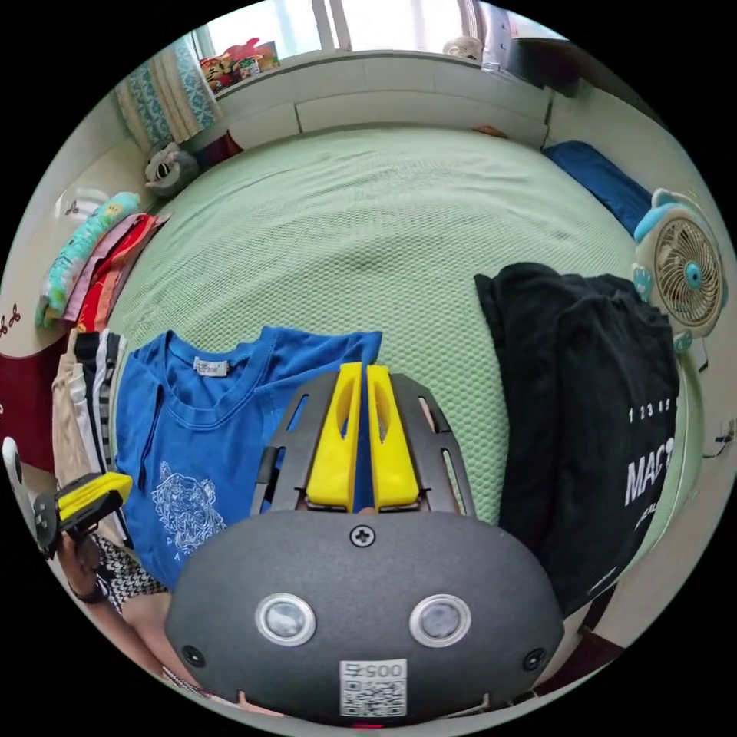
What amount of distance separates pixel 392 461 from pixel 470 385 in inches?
5.62

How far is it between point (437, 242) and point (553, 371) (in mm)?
215

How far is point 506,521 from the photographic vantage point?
125 millimetres

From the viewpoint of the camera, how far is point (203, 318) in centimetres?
24.1

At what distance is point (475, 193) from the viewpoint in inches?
11.70

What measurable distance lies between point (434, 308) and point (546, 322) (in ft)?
0.374

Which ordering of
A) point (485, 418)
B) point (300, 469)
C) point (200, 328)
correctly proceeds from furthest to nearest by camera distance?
point (200, 328)
point (485, 418)
point (300, 469)

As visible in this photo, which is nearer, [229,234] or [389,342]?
[389,342]

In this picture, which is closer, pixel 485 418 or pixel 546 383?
pixel 546 383

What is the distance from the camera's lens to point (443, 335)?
0.666 ft

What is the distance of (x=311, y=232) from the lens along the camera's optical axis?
272 millimetres

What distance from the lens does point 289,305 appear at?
0.232m

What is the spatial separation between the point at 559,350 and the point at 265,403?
0.250 meters

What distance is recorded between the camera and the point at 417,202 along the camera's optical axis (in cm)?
28.3

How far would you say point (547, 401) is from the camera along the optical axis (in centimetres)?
12.0

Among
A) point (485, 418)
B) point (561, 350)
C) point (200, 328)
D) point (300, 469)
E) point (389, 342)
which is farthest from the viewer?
point (200, 328)

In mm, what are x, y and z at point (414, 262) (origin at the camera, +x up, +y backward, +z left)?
(134, -236, -51)

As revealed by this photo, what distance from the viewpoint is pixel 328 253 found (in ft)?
0.820

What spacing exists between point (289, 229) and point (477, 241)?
0.284 m

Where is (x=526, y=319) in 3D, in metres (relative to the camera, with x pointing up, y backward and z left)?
(0.041, -0.136, -0.117)

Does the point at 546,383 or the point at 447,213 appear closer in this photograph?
the point at 546,383

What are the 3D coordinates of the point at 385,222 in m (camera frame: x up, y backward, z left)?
(0.218, -0.265, -0.018)

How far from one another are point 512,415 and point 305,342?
0.195 m
